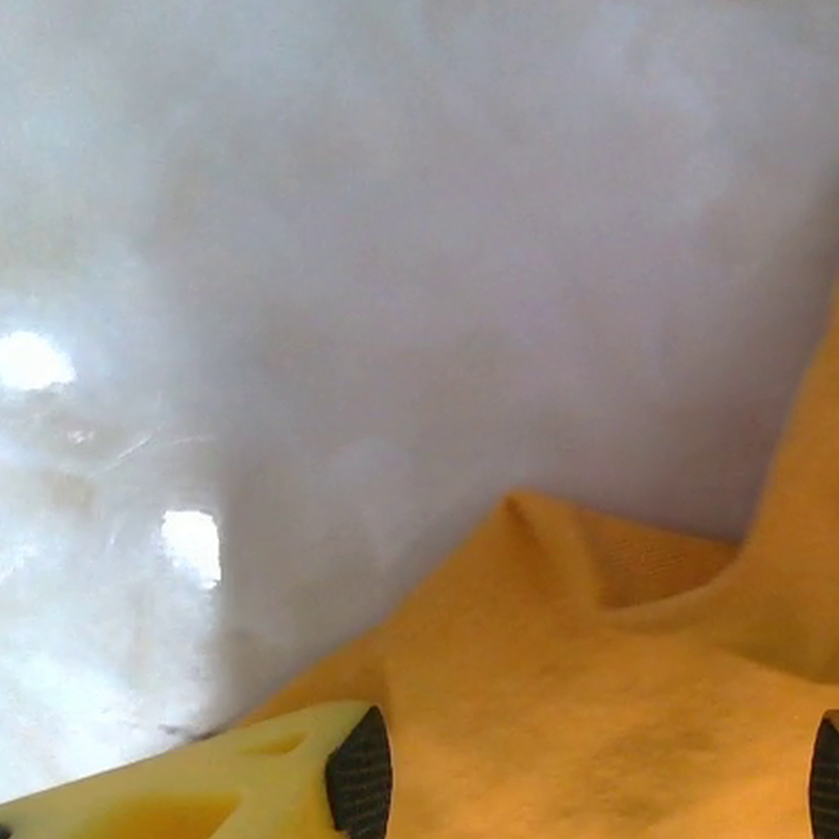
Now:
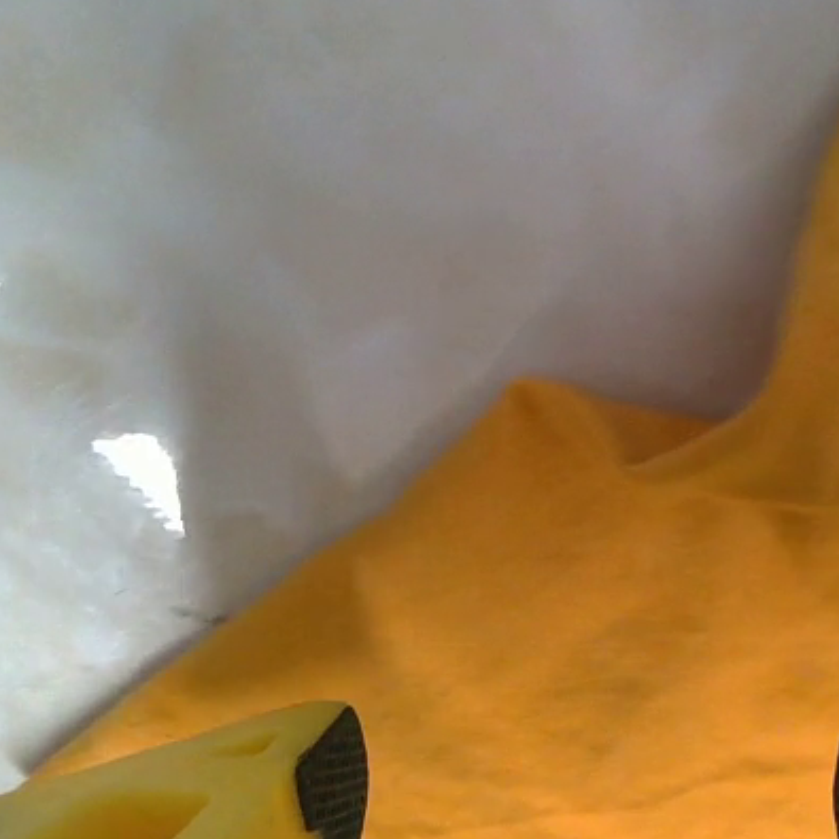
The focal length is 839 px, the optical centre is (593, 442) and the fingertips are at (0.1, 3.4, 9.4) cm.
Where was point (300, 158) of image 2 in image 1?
[286, 280]
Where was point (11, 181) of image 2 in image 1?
[7, 311]
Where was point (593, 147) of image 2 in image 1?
[579, 261]
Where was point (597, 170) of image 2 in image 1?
[584, 284]
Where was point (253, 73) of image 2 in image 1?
[240, 201]
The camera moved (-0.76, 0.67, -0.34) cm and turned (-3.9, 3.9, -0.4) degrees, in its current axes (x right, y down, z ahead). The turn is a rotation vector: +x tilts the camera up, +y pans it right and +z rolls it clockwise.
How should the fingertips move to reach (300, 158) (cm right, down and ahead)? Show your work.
In image 1: (286, 280)
Lens distortion: small
Corrected for the turn = (286, 280) rotated by (3.9, -3.9, 0.4) degrees = (215, 212)
Shift in x = 215 - 300 = -85 px
Pixels from centre = 215 - 593 = -378 px
Depth = (focal length * move right - pixels from centre * move ahead) / shift = (839 * (-0.76) - (-378) * (-0.34)) / (-85) = (-637.64 - 128.52) / (-85) = -766.16 / (-85) = 9.0 cm
Right of the camera = (x - centre x) * depth / focal length = (300 - 593) * 9.0 / 839 = -3.1 cm
Down from the camera = (y - centre y) * depth / focal length = (158 - 442) * 9.0 / 839 = -3.0 cm
Offset = (right, down, depth) - fingertips = (-3.1, -3.0, 9.0) - (0.1, 3.4, 9.4) = (-3.2, -6.4, -0.4) cm
If I closed now, would that point be between the fingertips? no
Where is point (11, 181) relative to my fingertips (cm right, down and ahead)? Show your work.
In image 1: (7, 311)
Lens distortion: small
Corrected for the turn = (7, 311) rotated by (3.9, -3.9, 0.4) degrees = (-90, 239)
Shift in x = -90 - 11 = -101 px
Pixels from centre = -90 - 593 = -683 px
Depth = (focal length * move right - pixels from centre * move ahead) / shift = (839 * (-0.76) - (-683) * (-0.34)) / (-101) = (-637.64 - 232.22) / (-101) = -869.86 / (-101) = 8.6 cm
Right of the camera = (x - centre x) * depth / focal length = (11 - 593) * 8.6 / 839 = -6.0 cm
Down from the camera = (y - centre y) * depth / focal length = (181 - 442) * 8.6 / 839 = -2.7 cm
Offset = (right, down, depth) - fingertips = (-6.0, -2.7, 8.6) - (0.1, 3.4, 9.4) = (-6.1, -6.1, -0.8) cm
If I closed now, would that point be between the fingertips? no
